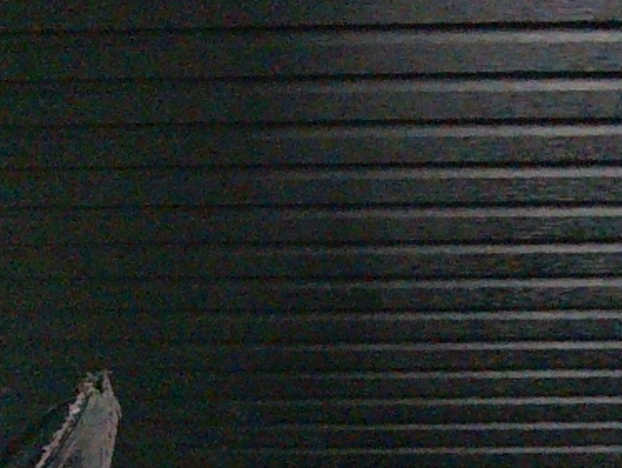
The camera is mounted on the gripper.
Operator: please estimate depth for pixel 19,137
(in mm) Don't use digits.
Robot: Three hundred thirty-four millimetres.
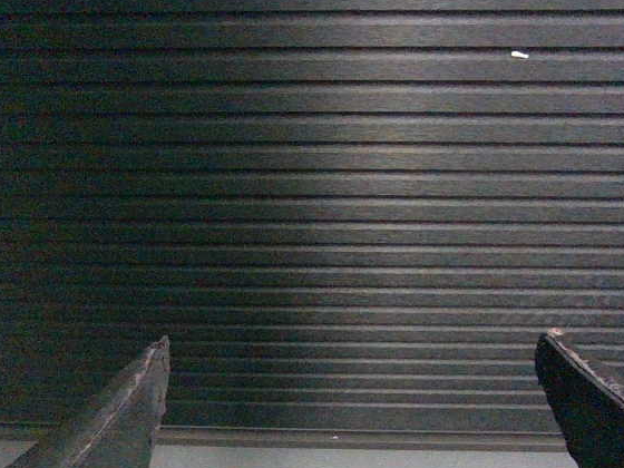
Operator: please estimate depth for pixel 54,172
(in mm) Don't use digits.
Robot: Three hundred sixty-one millimetres.
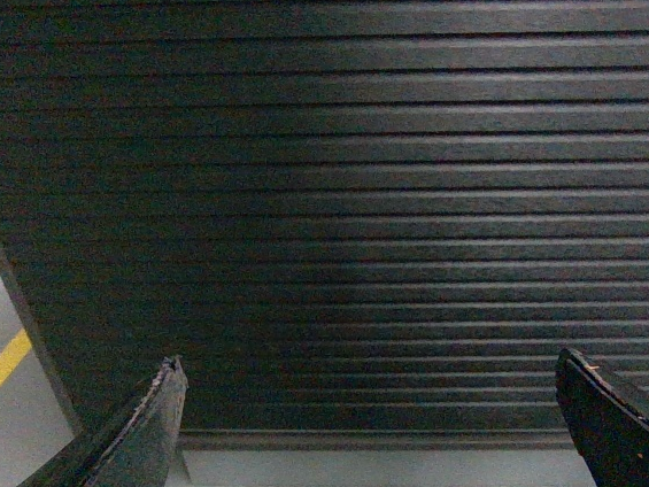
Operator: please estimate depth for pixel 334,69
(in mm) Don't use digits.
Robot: Three hundred twenty-eight millimetres.
